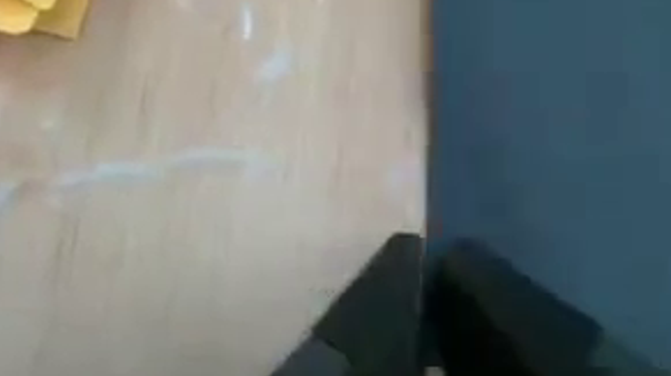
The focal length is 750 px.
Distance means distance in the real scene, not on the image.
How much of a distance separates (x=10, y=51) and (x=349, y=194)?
5.3cm

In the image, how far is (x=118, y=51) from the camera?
112 mm

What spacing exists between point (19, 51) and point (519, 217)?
0.078m

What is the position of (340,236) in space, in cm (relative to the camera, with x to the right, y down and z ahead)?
(0.1, 0.7, 11.0)

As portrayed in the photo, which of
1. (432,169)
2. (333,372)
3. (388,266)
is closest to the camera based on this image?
(333,372)

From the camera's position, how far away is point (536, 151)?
118 mm

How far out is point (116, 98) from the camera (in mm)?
110

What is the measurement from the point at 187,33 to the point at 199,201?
2.7 cm

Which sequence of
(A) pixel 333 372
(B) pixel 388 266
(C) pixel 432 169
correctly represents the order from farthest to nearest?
1. (C) pixel 432 169
2. (B) pixel 388 266
3. (A) pixel 333 372

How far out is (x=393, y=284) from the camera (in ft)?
0.285

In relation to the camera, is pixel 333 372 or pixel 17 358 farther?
pixel 17 358

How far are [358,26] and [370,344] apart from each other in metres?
0.064

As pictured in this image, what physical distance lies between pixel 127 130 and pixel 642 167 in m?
0.080

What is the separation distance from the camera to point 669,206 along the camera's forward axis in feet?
0.388

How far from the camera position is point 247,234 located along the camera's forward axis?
0.108 meters

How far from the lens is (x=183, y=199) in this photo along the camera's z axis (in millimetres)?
108

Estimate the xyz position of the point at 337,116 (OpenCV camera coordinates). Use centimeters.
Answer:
(0.0, -1.1, 11.6)

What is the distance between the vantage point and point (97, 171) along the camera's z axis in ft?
0.349

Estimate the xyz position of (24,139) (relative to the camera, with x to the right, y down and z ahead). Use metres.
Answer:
(-0.043, -0.007, 0.106)

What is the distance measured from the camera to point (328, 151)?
0.114 meters

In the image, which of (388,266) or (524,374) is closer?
(524,374)
